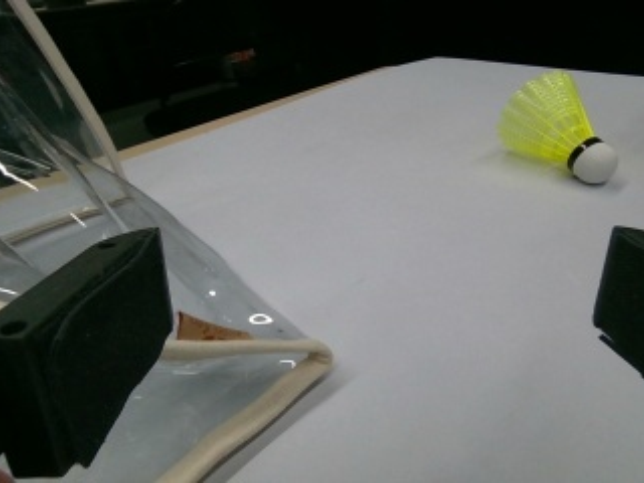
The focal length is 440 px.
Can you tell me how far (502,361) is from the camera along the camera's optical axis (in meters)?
0.170

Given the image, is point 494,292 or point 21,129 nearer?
point 494,292

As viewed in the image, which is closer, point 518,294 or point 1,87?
point 518,294

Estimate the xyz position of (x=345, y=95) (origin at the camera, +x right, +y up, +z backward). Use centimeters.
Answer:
(2.9, 17.7, -52.8)

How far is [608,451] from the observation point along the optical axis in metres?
0.134

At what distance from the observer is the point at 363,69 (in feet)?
5.015

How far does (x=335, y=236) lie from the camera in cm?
26.2

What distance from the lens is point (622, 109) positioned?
39.6 centimetres

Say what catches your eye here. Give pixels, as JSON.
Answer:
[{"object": "bag", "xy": [77, 250]}]

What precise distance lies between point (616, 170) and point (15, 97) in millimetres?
395

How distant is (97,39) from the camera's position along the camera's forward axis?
4.201 feet

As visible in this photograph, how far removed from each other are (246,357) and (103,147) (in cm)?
21.2

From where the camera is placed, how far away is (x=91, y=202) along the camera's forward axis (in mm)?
315

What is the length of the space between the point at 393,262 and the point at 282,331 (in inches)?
2.84

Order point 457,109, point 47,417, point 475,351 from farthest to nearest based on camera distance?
point 457,109 > point 475,351 > point 47,417

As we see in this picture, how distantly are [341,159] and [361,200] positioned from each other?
7.4 centimetres

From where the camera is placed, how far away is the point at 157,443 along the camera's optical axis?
154 mm

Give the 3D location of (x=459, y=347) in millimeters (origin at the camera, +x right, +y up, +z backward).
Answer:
(58, -44, -179)
